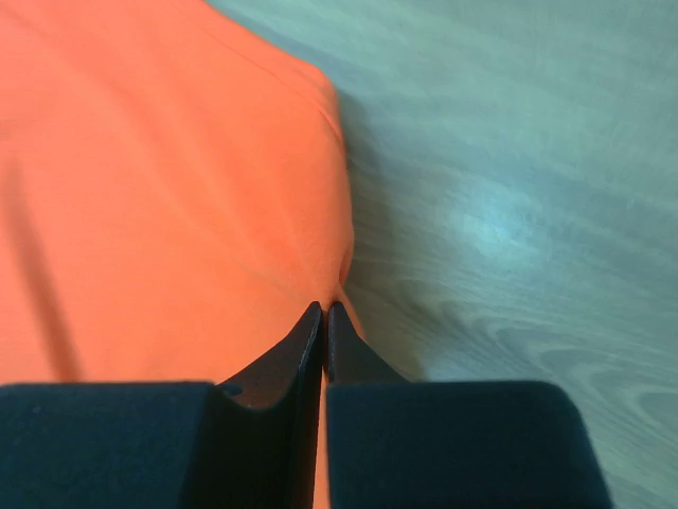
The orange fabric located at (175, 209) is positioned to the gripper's left.
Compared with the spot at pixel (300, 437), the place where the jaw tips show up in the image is higher.
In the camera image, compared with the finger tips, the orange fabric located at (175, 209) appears higher.
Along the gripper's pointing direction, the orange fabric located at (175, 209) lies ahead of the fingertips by 7 cm.
